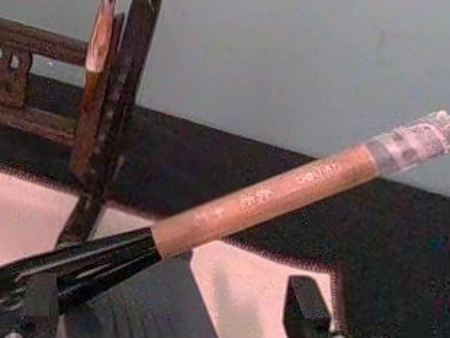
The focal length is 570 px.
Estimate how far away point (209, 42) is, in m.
0.46
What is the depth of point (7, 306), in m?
0.20
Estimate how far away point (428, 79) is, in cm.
43.7
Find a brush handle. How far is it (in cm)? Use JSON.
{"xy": [397, 151], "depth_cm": 19.6}
